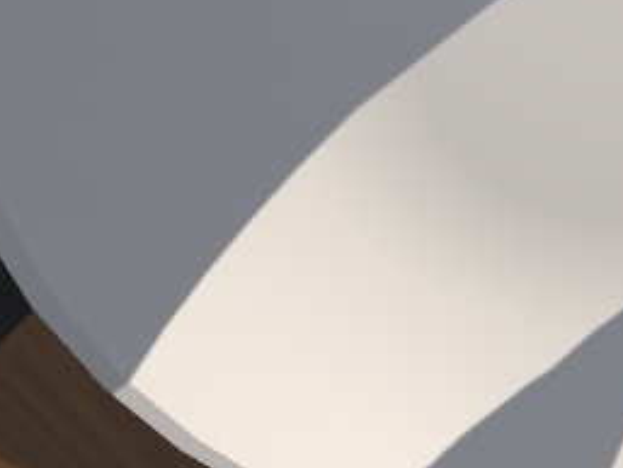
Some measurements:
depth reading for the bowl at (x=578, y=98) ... 10.3 centimetres
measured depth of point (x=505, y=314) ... 12.1 centimetres
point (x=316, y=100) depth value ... 10.6 centimetres
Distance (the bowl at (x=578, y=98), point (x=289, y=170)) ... 4.0 centimetres
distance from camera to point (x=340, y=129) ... 10.8 centimetres
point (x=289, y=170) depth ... 10.9 centimetres
